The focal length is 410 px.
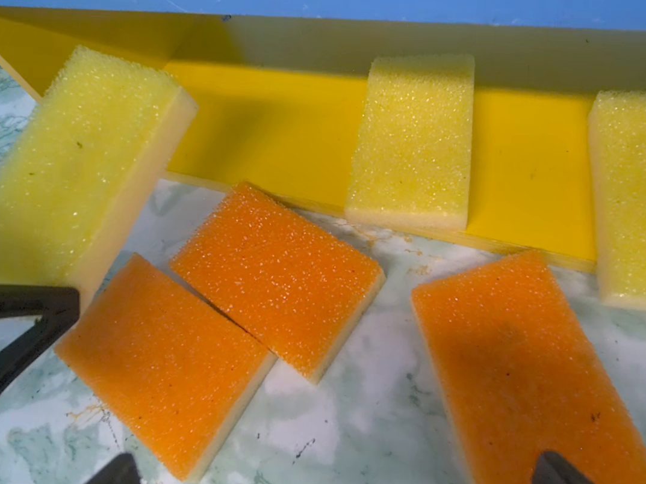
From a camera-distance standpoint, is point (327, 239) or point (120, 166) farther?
point (327, 239)

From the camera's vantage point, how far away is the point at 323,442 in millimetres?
204

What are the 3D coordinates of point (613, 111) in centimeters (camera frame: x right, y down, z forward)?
(16.2, -6.8, 22.8)

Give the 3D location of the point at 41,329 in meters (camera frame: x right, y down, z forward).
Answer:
(-0.116, 0.034, 0.165)

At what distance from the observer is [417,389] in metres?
0.208

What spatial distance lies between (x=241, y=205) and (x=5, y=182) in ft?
0.399

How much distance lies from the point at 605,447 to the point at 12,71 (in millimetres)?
383

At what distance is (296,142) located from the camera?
29.1cm

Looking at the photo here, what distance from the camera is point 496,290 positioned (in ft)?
0.667

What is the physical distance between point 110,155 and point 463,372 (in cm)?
18.8

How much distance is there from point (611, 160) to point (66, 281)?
0.271 meters

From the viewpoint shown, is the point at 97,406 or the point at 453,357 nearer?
the point at 453,357

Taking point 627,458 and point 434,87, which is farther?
point 434,87

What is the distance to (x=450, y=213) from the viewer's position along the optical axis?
0.220m

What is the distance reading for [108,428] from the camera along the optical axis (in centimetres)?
22.9

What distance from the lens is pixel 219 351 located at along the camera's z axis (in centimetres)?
21.8

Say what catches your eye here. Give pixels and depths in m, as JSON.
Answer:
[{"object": "marble floor", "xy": [350, 425], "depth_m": 0.206}]

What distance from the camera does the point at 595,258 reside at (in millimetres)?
211
